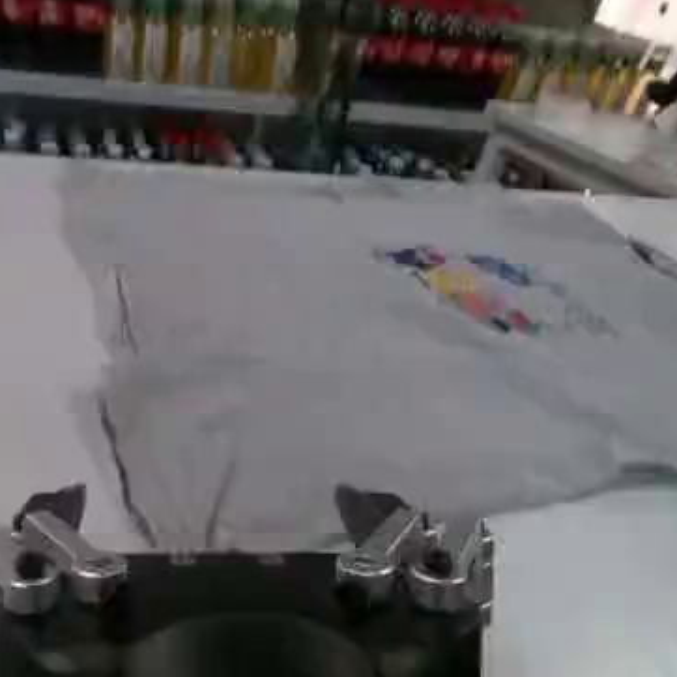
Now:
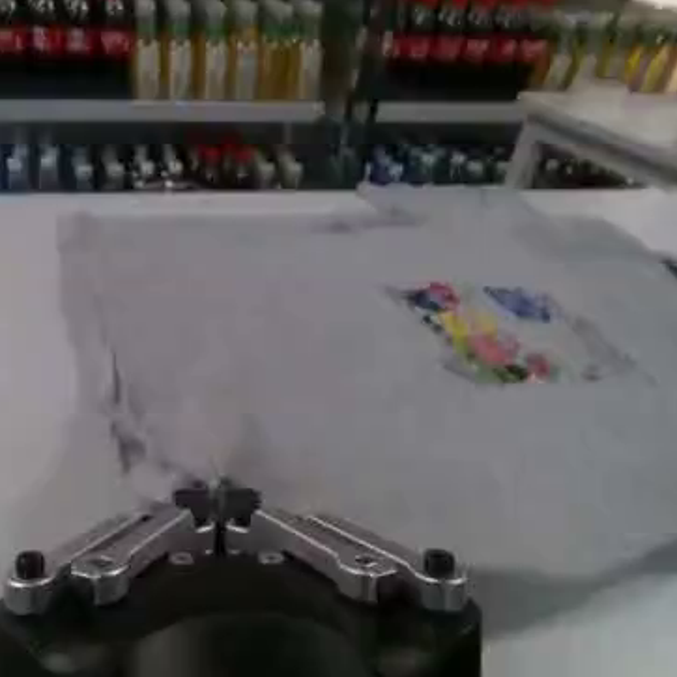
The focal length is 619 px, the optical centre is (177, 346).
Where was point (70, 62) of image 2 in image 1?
[41, 35]
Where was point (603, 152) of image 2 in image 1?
[564, 164]
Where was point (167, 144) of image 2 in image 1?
[136, 129]
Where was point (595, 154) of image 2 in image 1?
[557, 165]
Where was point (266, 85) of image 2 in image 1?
[239, 75]
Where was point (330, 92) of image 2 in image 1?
[302, 89]
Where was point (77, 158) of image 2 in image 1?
[44, 135]
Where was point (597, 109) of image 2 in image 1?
[561, 121]
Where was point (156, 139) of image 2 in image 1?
[124, 123]
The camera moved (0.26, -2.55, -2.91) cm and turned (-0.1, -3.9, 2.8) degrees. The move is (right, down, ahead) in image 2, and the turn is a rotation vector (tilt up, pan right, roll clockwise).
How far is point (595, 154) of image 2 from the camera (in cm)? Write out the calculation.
In image 1: (557, 165)
Lens distortion: small
Without the rotation = (557, 165) rotated by (0.1, 3.9, -2.8) degrees = (608, 135)
Parallax in y = 135 - 154 = -19 px
Pixels from centre = 135 - 346 = -211 px
Depth = (focal length * move down - pixels from centre * move ahead) / parallax = (619 * (-2.55) - (-211) * (-2.91)) / (-19) = (-1578.45 - 614.01) / (-19) = -2192.46 / (-19) = 115.4 cm
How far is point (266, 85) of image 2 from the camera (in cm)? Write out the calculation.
In image 1: (239, 75)
Lens distortion: small
Without the rotation = (239, 75) rotated by (0.1, 3.9, -2.8) degrees = (268, 68)
Parallax in y = 68 - 85 = -17 px
Pixels from centre = 68 - 346 = -278 px
Depth = (focal length * move down - pixels from centre * move ahead) / parallax = (619 * (-2.55) - (-278) * (-2.91)) / (-17) = (-1578.45 - 808.98) / (-17) = -2387.43 / (-17) = 140.4 cm
